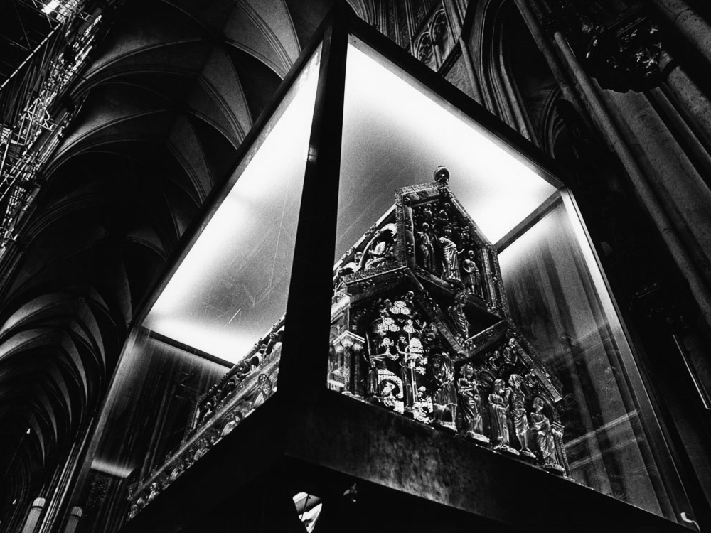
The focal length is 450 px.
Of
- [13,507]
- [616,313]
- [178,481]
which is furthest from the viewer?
[13,507]

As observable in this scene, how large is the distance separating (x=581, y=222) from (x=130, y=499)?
10.2 feet

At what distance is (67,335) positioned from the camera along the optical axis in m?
20.1

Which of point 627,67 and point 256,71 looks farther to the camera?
point 256,71

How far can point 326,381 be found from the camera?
1110mm

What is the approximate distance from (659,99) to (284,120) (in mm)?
2595

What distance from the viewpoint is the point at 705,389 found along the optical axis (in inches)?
106

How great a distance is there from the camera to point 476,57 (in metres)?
5.87

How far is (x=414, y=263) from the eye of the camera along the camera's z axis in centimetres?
189

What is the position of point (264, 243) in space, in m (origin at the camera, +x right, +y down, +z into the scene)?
(-0.46, -0.12, 2.23)

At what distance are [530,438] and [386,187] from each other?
4.77ft

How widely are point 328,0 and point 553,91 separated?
21.3ft

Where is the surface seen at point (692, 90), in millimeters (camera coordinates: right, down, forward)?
(1834, -957, 2444)

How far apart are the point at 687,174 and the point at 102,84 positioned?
12.5 m

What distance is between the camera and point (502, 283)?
2.28m

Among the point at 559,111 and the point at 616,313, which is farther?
the point at 559,111

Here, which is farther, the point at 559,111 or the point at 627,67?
the point at 559,111

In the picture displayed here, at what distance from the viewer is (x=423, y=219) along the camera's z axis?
7.14ft

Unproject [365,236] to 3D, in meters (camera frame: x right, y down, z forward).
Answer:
(0.05, -0.14, 2.06)

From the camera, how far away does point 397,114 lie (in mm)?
2338

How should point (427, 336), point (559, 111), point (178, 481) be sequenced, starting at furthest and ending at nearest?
point (559, 111), point (427, 336), point (178, 481)

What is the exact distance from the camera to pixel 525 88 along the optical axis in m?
5.99

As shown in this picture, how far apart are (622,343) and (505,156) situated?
3.81 feet
